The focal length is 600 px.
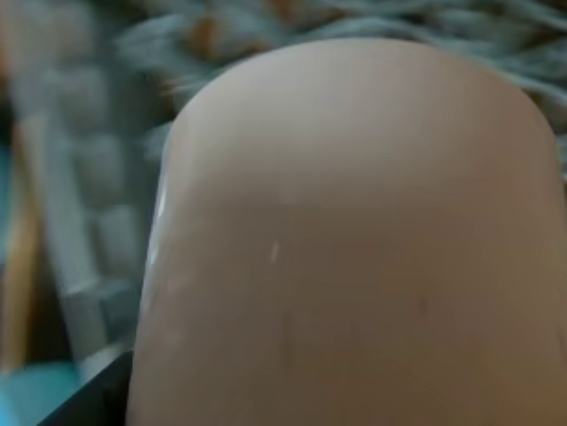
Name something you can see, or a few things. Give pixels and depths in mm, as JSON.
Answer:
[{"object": "smooth pinkish cup", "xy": [363, 222], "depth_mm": 71}]

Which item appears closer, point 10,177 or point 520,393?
point 520,393

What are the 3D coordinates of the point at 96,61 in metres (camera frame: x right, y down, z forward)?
(-0.104, -0.086, 0.351)

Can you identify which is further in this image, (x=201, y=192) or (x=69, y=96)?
(x=69, y=96)

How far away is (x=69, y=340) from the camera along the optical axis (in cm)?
40.7

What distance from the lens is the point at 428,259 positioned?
0.070m

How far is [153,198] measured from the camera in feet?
1.178

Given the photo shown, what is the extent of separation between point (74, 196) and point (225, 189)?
0.794 ft

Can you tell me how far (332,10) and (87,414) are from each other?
12.16 inches

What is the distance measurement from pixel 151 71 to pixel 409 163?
339mm

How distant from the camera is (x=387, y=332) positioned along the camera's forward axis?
2.65 inches

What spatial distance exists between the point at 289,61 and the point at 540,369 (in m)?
0.052

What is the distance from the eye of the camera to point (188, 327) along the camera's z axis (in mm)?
75

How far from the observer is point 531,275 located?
0.074 meters

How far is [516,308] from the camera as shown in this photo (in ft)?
0.233

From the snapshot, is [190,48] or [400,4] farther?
[190,48]

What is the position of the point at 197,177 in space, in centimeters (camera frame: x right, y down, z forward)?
(-1.1, -0.5, 8.3)

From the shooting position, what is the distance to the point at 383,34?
33.3cm
